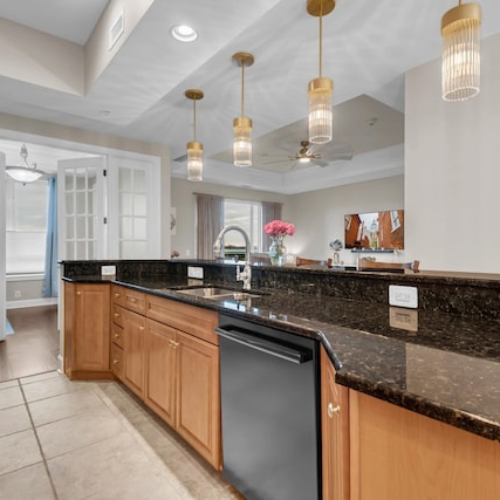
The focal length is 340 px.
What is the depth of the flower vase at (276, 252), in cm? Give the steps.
Edge pixels: (277, 239), (277, 265)
Actual span ≈ 19.1 cm
Apparent span = 265 − 239 = 26 px
Distance = focal length × actual span ÷ apparent span = 340 × 19.1 ÷ 26 = 249.8 cm
